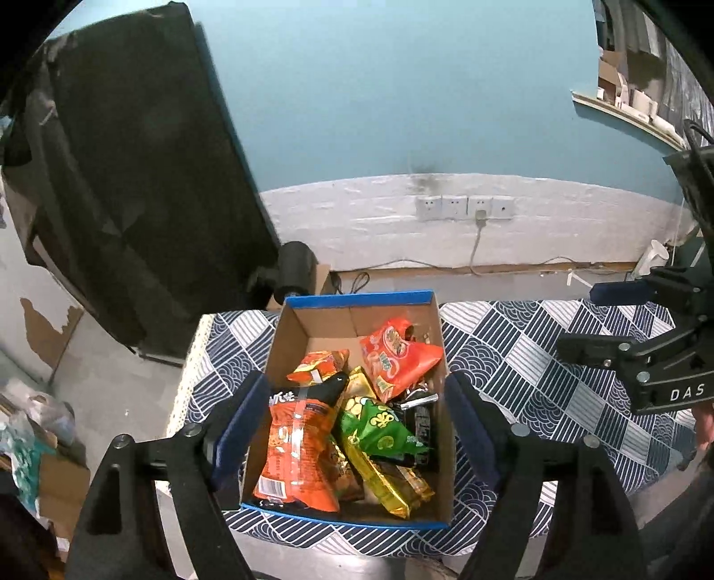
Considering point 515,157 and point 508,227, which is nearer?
point 515,157

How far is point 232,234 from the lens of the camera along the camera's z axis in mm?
692

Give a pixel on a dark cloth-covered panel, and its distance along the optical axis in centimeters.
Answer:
(133, 178), 34.4 centimeters

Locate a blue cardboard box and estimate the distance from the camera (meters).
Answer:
(357, 297), 0.389 meters

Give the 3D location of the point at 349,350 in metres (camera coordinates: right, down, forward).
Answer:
(-0.009, 0.083, 0.457)

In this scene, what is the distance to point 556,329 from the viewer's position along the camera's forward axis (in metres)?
0.401

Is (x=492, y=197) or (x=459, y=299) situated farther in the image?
(x=459, y=299)

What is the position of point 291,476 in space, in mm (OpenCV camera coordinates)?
(-59, 161, 209)

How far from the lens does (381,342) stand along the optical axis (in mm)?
398

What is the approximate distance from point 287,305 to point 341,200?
1.741ft

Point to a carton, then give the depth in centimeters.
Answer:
[321, 281], 95.5 centimeters

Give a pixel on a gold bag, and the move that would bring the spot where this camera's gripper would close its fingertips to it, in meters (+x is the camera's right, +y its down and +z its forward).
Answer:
(393, 486), offset (0.043, 0.174, 0.124)

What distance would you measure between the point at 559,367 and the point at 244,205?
2.841 feet

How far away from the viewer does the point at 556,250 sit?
861 mm

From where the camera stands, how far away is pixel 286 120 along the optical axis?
62.3 centimetres

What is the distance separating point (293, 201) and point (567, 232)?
3.305ft

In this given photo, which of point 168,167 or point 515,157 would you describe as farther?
point 515,157

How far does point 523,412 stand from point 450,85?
0.735m

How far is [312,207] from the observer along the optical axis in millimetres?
851

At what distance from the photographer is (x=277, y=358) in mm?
364

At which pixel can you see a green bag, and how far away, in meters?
(379, 428), 0.252 meters

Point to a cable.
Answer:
(476, 242)

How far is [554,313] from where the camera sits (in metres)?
0.413
